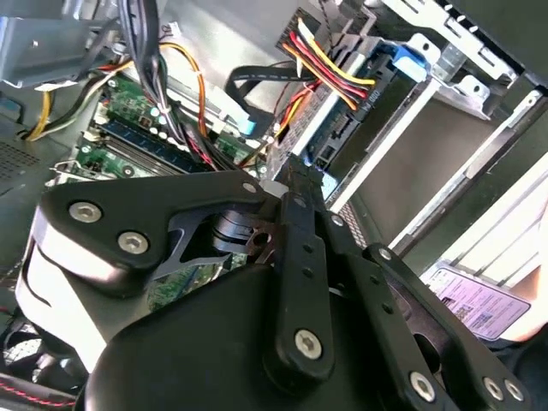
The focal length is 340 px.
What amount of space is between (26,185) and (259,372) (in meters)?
0.300

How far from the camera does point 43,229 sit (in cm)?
6.6

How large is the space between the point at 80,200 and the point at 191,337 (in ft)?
0.129

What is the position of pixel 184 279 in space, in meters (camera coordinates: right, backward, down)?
(-0.105, -0.405, 0.090)

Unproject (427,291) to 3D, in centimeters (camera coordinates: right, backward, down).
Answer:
(4.9, -10.7, 2.8)

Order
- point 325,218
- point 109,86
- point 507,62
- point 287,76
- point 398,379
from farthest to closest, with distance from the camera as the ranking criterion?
point 109,86 > point 287,76 > point 507,62 > point 325,218 > point 398,379

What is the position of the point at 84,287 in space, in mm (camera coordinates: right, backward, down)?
(-38, -68, 17)

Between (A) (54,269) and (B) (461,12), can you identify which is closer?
(A) (54,269)

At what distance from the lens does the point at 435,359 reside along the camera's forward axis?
0.095 meters

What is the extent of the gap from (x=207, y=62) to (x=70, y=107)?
13.5cm

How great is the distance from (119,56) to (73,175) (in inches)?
4.80

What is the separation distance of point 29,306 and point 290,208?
0.078 meters

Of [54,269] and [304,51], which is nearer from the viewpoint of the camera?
[54,269]

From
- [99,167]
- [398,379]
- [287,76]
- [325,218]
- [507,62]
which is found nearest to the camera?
[398,379]

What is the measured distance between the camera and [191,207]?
0.300 ft

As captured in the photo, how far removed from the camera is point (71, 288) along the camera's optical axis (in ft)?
0.217

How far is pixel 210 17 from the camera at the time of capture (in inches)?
11.56

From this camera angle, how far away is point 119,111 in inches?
12.34

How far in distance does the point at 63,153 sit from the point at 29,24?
0.188m

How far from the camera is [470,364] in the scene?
0.083 meters

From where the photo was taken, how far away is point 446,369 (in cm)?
9.0

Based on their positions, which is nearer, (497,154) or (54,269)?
(54,269)

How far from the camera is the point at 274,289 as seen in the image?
0.255ft
